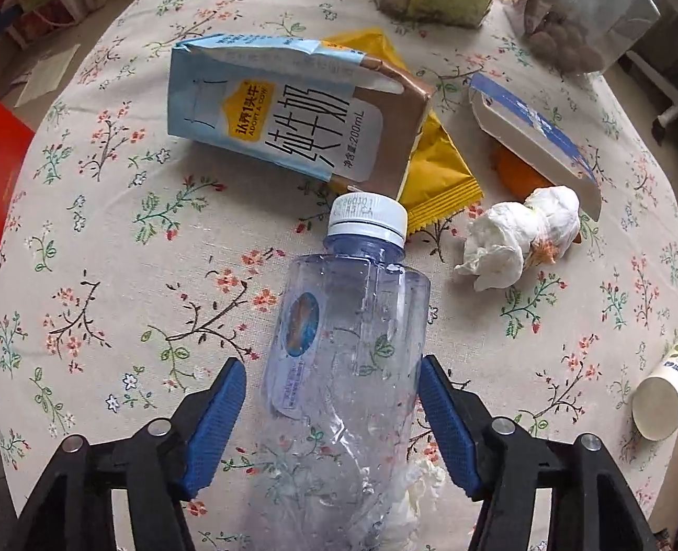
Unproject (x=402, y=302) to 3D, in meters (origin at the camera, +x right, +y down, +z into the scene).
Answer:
(0.020, 0.009, 0.102)

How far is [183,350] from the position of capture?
0.448ft

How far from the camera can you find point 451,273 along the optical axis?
0.154 meters

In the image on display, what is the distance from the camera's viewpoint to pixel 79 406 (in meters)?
0.124

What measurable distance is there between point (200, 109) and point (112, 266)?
9.2 centimetres

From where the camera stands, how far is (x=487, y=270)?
13.1 centimetres

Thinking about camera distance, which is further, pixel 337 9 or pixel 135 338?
pixel 337 9

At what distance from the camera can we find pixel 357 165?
12.3 centimetres

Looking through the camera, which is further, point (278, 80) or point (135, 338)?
point (135, 338)

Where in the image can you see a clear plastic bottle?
(338,382)

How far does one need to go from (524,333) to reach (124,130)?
0.862 feet

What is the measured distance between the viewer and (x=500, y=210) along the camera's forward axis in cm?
12.9

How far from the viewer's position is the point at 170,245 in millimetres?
144

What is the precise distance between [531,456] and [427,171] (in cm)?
12.5

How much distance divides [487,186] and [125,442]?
198mm

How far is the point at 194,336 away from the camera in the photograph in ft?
0.454

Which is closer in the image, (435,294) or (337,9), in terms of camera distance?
(435,294)

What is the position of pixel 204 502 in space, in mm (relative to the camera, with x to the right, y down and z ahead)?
(-68, 115, 124)

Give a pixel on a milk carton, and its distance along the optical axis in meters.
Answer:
(291,110), 0.119 meters
